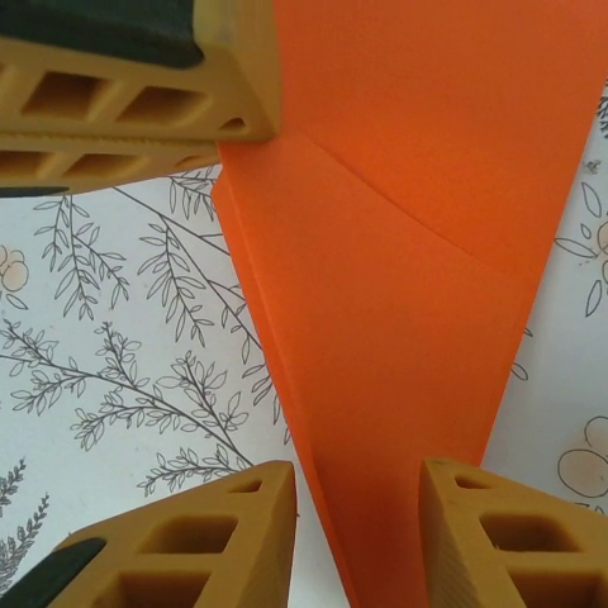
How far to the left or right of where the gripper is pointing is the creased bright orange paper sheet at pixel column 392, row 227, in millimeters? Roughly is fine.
8 mm to the right
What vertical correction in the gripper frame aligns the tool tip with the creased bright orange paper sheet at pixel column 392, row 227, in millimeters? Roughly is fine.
35 mm up
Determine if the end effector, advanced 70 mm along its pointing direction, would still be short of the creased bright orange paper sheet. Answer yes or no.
no
